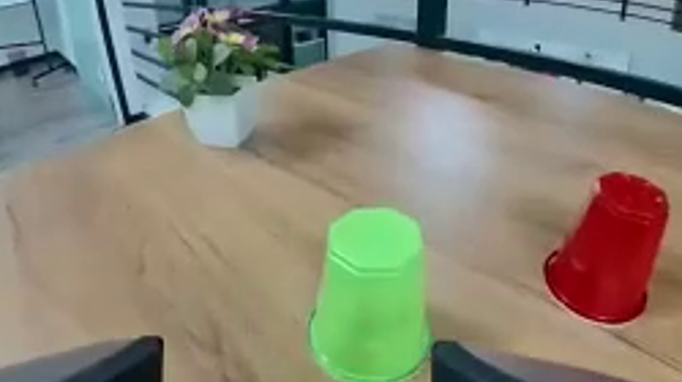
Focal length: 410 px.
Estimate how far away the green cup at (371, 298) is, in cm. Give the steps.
Physical span ~ 5.3 cm
Endpoints: (317, 298), (424, 298)
Span in the image = 424 - 317 = 107 px
Depth = focal length * physical span / span in the image = 410 * 5.3 / 107 = 20.3 cm
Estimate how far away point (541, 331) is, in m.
0.217
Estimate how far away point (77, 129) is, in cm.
261.3
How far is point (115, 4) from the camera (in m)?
2.170
